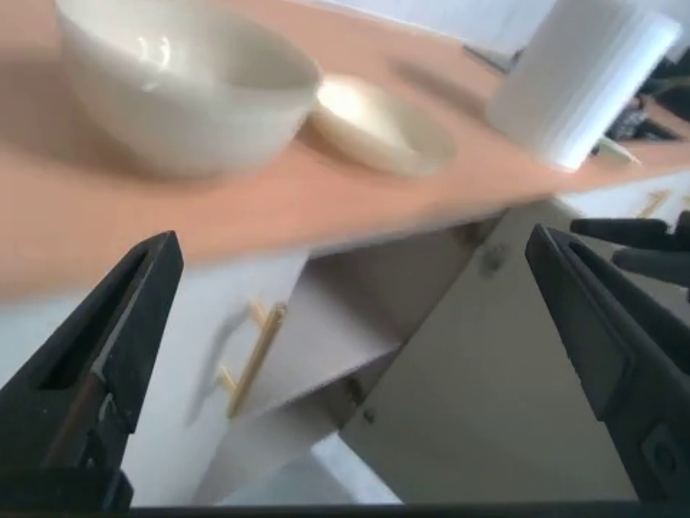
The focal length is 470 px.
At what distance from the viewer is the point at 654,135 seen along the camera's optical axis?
1.11m

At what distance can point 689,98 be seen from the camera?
1530 millimetres

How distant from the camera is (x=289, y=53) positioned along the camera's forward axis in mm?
294

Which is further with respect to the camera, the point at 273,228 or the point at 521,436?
the point at 521,436

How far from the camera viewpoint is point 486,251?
62.3 cm

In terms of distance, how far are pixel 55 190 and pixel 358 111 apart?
11.47 inches

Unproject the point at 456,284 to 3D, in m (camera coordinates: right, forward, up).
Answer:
(0.156, 0.668, -0.035)

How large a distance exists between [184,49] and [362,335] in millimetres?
545

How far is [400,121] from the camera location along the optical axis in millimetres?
470

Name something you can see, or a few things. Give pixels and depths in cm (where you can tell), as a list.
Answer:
- tall white container (582, 72): 52.8 cm
- shallow cream dish (383, 123): 45.7 cm
- deep cream bowl (187, 87)

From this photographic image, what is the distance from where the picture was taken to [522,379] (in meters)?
0.65

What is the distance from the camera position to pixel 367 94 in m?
0.47

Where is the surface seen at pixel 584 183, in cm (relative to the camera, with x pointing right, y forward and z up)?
(30.3, 60.9, 9.6)

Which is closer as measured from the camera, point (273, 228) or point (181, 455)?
point (273, 228)

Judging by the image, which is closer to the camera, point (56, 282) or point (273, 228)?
point (56, 282)

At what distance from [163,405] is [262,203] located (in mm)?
186

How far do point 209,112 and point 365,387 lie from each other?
2.302 ft

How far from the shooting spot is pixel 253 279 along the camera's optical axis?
1.032 feet
